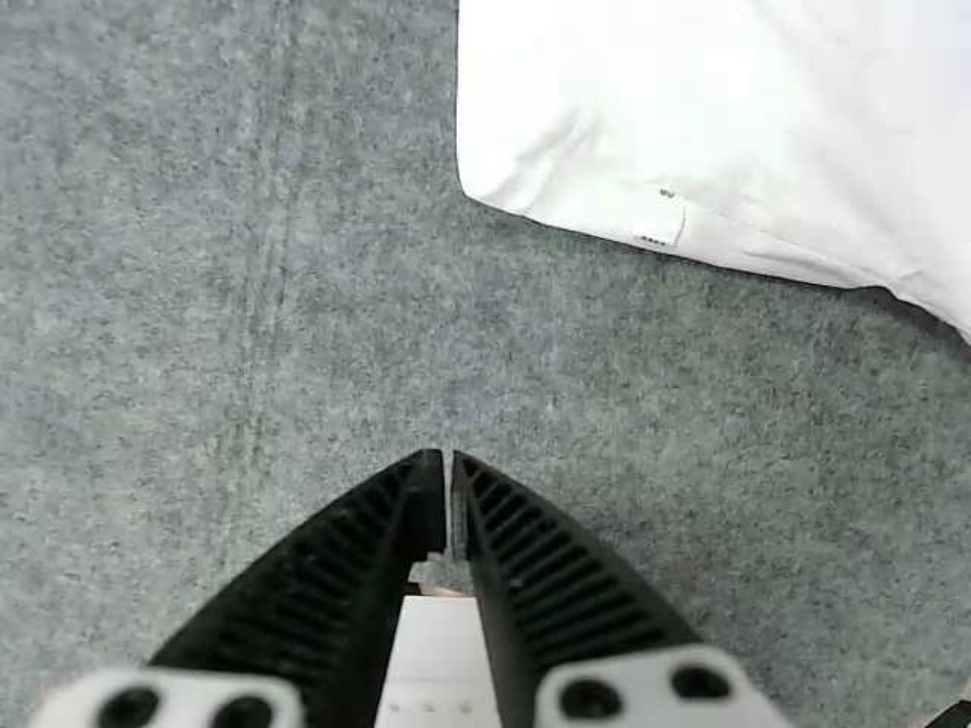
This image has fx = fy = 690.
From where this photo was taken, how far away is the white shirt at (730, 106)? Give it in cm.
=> approximately 20.7 centimeters
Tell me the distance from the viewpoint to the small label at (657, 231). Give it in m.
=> approximately 0.215 meters
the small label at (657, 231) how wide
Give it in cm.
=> approximately 1.6 centimeters
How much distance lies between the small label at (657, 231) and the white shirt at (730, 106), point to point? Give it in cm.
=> approximately 4.1 centimeters
